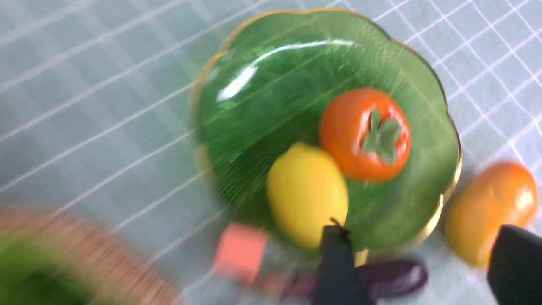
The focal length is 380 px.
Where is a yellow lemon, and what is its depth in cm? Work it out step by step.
Pixel: (307, 191)
Edge pixels: (276, 222), (338, 166)
Span in the image = √((338 − 276)² + (222 − 166)²) = 84 px
True span ≈ 6.8 cm
Distance = focal length × true span / span in the image = 380 × 6.8 / 84 = 30.8 cm
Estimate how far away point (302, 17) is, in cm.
35.8
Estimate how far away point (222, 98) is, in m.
0.347
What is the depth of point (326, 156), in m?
0.318
